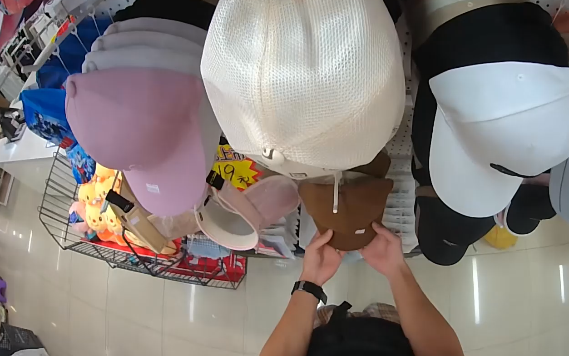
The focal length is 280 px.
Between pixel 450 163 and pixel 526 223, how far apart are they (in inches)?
17.78

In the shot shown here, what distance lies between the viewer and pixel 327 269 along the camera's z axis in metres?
0.62

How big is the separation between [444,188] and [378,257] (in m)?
0.35

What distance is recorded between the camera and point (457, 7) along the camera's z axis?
0.21 m

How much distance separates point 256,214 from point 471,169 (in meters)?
0.42

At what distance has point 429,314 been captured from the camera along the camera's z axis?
434mm

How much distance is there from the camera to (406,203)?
78.4 centimetres

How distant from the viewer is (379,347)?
0.41 m

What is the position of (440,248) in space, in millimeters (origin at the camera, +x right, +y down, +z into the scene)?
(358, 167, 562)

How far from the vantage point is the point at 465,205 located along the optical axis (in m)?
0.28

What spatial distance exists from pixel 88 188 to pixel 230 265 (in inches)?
36.15

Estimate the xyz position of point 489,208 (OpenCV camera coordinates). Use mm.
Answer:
(246, 39, 271)

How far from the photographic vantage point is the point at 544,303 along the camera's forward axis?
124.7 cm

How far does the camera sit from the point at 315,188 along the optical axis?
0.52m

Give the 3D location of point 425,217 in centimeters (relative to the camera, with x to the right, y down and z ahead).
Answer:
(31.5, 9.1, 56.9)

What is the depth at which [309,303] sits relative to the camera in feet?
1.77

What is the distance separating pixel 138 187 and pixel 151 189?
3.9cm

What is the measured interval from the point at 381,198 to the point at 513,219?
356mm
